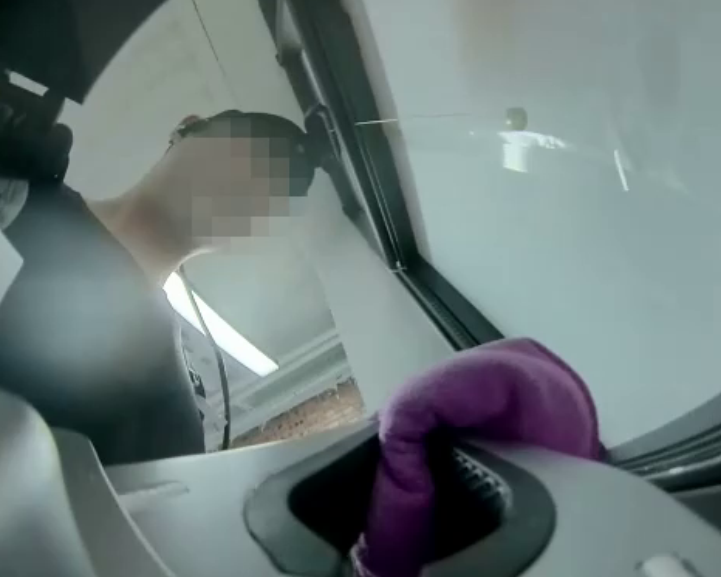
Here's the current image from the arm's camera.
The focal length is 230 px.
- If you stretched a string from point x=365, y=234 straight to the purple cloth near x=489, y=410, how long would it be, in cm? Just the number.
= 113
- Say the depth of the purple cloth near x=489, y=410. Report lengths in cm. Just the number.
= 8
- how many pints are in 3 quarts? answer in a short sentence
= there are 6 pints in 3 quarts.
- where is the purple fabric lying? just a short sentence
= it's draped over the edge of the dark opening in the pale surface, next to the glass panel.
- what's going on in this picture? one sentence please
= it's a tilted view of a person in a dark top with a pixelated face leaning near a dark-framed glass panel, with a purple cloth draped in and over a dark opening in a pale surface up front.
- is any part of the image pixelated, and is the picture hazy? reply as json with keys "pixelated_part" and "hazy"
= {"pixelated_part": "the person's face", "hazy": true}
